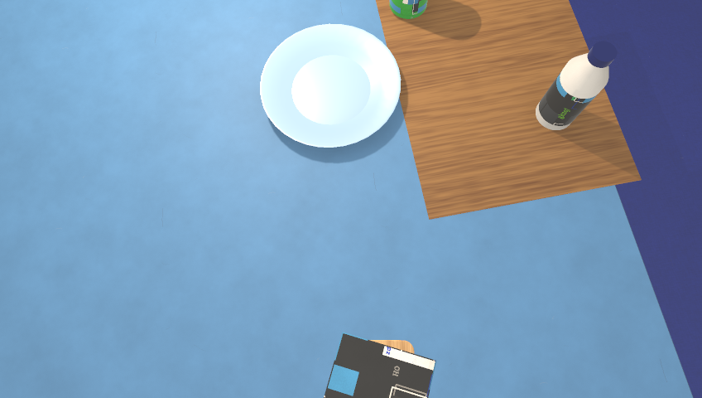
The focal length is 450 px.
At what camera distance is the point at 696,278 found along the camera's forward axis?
4.447 ft

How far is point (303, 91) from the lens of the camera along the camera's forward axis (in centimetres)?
73.7

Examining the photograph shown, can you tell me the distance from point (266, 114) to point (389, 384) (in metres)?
0.494

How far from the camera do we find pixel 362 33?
2.449 feet

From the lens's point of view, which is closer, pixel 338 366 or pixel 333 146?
pixel 338 366

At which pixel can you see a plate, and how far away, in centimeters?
(330, 85), 73.8 centimeters

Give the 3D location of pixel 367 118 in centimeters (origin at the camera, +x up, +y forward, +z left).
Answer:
(12.5, 70.9, -2.7)

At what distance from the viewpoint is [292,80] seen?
0.743 metres

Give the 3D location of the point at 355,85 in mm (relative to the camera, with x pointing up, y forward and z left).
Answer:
(184, 736, -7)

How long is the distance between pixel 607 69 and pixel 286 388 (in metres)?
0.590

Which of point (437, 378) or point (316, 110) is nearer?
point (437, 378)

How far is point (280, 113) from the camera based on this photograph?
0.714 m

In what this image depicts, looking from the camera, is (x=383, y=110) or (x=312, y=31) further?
(x=312, y=31)

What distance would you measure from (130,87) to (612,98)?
1.498 m

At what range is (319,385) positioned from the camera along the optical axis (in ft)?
1.982

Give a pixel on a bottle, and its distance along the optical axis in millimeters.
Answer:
[575, 87], 600 millimeters

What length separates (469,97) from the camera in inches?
28.61

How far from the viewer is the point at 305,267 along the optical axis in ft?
2.143

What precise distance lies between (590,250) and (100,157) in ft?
2.484
